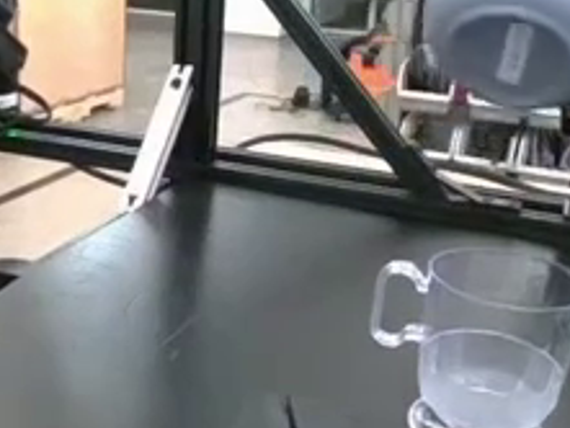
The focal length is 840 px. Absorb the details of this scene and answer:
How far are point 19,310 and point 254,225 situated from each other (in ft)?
0.770

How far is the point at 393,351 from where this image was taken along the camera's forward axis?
49.6cm

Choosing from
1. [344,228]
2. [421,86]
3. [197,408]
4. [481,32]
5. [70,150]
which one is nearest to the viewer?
[481,32]

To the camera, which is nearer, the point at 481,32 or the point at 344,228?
the point at 481,32

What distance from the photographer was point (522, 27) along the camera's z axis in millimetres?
350

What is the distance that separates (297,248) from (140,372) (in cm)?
22.2

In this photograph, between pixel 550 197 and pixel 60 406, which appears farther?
pixel 550 197

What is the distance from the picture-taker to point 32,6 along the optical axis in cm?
339.6

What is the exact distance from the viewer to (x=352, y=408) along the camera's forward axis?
43.4cm

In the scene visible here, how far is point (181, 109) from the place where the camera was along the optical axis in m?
0.741

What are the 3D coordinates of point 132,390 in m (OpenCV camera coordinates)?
(-0.080, 0.092, 0.428)

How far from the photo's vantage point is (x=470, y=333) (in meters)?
0.385

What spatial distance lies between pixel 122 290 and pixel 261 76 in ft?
11.053

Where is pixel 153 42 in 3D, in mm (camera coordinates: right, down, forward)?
(-667, -847, 4237)

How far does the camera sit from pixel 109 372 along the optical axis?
0.443 m

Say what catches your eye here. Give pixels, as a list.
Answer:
- clear glass cup [483, 354]

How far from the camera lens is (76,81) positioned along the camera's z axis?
11.944 feet

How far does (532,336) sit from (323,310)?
7.21 inches
